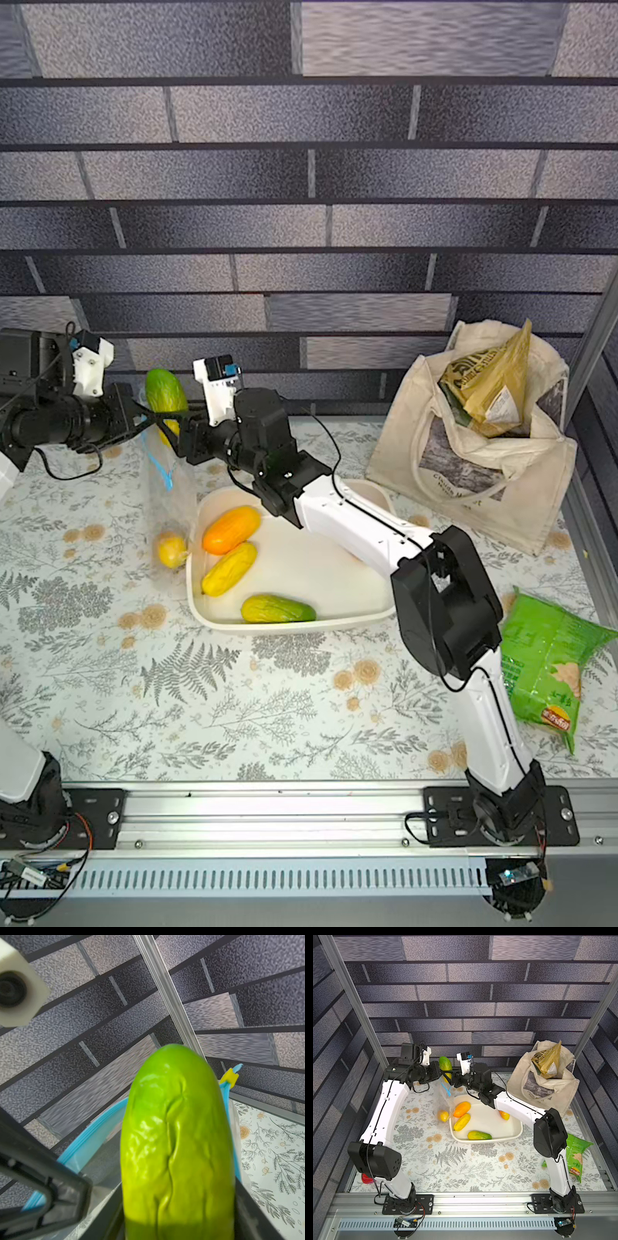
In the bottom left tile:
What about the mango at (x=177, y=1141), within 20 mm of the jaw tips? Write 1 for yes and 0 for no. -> 0
